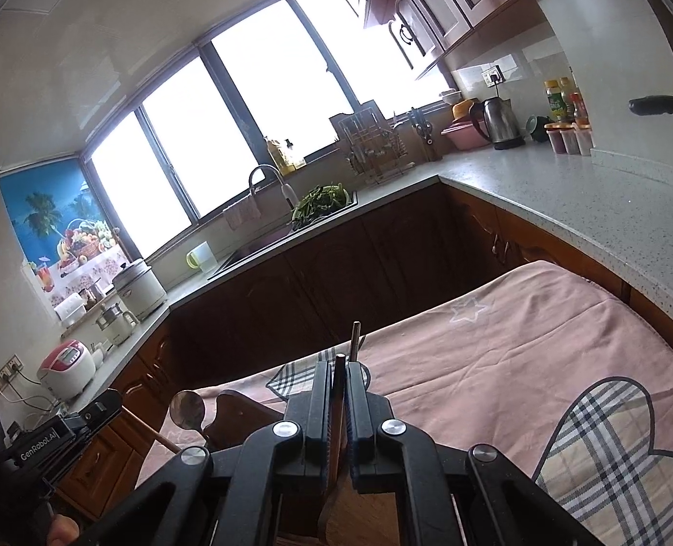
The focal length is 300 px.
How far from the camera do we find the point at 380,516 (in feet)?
0.50

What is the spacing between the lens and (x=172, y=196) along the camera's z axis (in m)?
1.91

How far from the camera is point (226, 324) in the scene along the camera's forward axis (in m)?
1.39

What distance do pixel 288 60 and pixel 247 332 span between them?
1.69 m

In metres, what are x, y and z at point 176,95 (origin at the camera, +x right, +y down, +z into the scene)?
(-1.122, -1.287, 1.625)

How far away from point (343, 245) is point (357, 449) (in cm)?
116.6

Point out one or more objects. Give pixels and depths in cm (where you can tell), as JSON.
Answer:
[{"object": "thin metal rod", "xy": [355, 341]}, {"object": "metal spoon", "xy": [187, 412], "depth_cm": 20.8}, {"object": "flat wooden blade", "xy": [335, 508], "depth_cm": 11.9}, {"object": "dark wooden board handle", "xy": [236, 414], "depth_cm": 17.6}]

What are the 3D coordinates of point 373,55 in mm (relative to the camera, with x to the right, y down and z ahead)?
(234, -1386, 1519)

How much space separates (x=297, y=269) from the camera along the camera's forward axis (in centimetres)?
127.2

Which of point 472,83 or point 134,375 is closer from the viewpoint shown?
point 134,375

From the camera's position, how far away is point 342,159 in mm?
1587

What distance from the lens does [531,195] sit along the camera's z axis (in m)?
0.52

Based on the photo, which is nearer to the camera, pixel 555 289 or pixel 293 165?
pixel 555 289

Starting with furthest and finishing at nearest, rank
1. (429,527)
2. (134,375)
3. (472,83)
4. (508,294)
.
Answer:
(472,83) > (134,375) > (508,294) > (429,527)

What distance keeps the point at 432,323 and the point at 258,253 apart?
99.3 cm

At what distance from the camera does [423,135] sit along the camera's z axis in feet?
4.45

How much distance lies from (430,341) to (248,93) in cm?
192.3

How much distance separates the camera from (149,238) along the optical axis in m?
2.04
